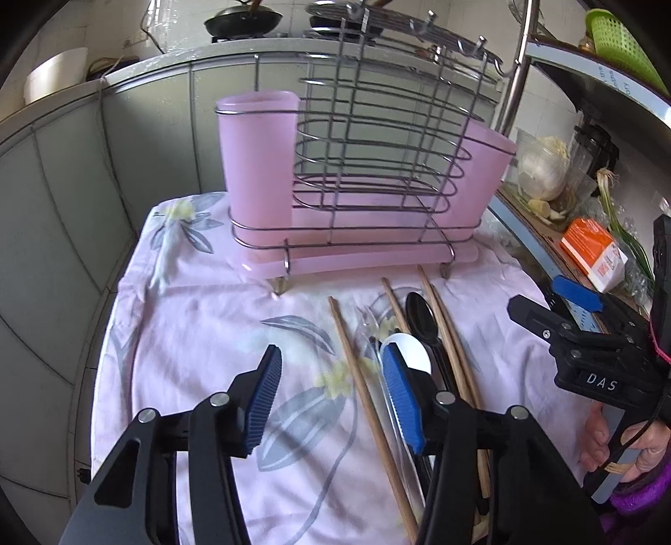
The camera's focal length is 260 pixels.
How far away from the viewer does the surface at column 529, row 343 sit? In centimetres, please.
21.9
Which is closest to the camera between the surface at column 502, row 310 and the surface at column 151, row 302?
surface at column 151, row 302
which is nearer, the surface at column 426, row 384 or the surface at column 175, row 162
surface at column 426, row 384
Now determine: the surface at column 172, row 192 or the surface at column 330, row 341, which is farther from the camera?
surface at column 172, row 192
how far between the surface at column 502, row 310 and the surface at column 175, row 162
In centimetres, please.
101.5
